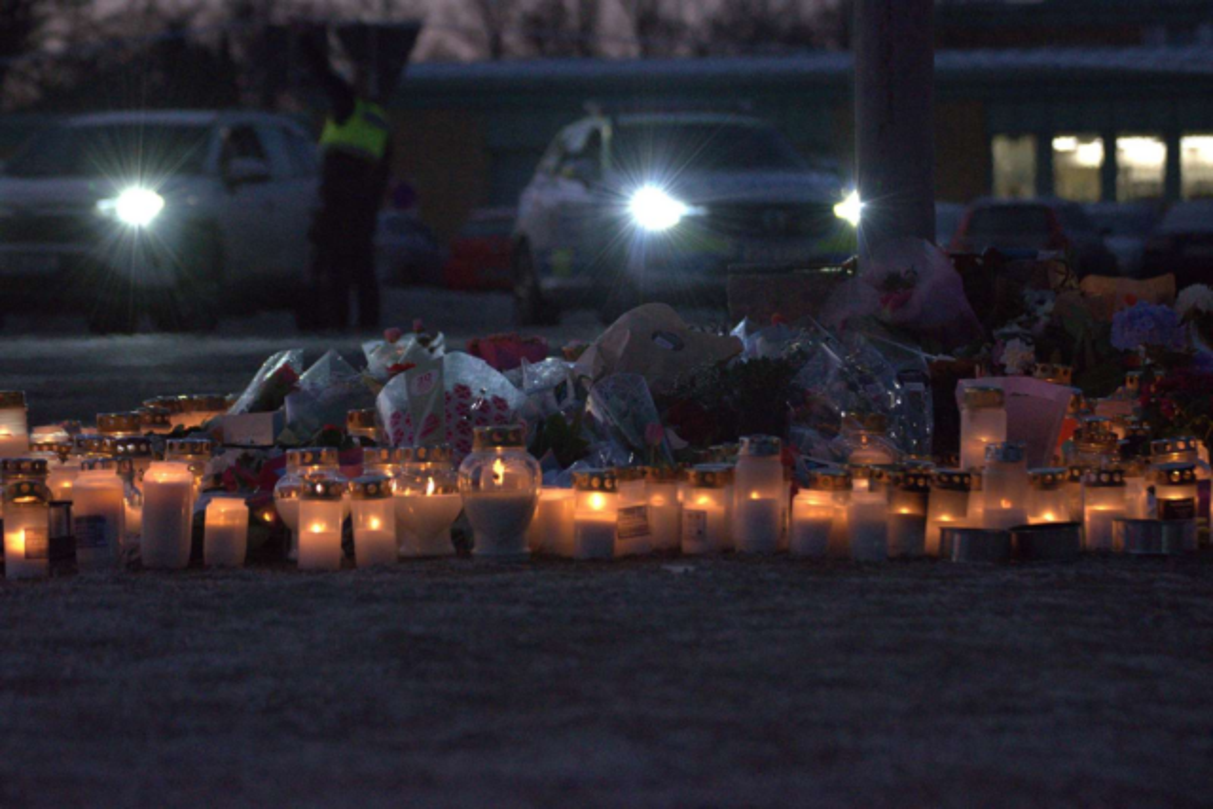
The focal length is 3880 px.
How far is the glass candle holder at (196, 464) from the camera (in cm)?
1192.2
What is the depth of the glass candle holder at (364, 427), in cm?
1250.8
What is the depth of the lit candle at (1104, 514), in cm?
1148.4
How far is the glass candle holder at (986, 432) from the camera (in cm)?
1221.1
